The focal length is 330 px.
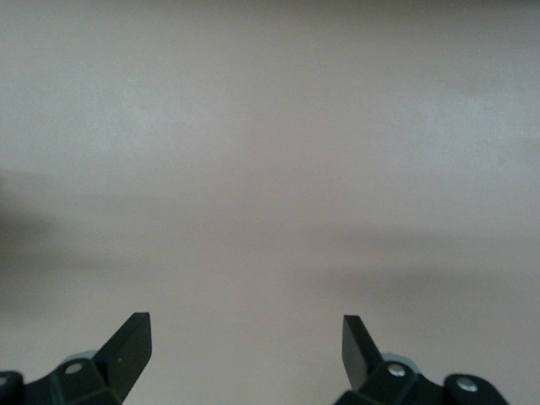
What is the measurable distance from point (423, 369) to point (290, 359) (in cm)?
23.7

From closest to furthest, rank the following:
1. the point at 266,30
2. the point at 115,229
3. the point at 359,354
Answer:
the point at 359,354, the point at 266,30, the point at 115,229

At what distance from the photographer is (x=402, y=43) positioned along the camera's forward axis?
511 millimetres

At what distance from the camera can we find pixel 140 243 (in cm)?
55.2

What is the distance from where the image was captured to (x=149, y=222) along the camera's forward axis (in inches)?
21.56

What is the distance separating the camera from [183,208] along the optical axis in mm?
545

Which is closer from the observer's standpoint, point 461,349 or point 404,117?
point 404,117

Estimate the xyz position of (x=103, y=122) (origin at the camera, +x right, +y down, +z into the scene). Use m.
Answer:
(-0.275, -0.132, 0.528)

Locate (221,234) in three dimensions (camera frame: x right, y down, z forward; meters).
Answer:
(-0.085, 0.052, 0.550)

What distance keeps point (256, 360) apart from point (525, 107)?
0.62m

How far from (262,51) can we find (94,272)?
463 millimetres

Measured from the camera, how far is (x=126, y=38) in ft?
1.68

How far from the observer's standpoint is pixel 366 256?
1.816ft

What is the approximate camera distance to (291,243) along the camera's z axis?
0.55 metres

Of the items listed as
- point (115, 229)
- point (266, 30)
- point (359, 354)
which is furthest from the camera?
point (115, 229)

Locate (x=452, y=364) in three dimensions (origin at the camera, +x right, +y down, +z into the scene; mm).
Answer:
(322, 286, 576)

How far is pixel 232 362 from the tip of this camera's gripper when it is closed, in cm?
47.4

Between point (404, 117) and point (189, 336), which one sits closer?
point (404, 117)

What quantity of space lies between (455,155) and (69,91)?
63.6cm

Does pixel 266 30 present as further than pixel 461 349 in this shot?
No

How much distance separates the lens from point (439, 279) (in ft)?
1.83

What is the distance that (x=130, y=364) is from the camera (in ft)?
0.42

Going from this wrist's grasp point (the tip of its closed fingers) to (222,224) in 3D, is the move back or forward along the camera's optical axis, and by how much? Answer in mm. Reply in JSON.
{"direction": "forward", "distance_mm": 384}

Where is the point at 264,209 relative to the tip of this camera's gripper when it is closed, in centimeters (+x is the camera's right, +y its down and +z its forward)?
(-0.2, -5.0, 38.1)

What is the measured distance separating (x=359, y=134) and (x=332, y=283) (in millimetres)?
254

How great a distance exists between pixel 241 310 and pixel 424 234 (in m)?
0.34

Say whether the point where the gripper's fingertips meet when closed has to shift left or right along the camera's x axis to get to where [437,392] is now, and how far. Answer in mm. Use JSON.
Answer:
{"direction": "right", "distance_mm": 62}
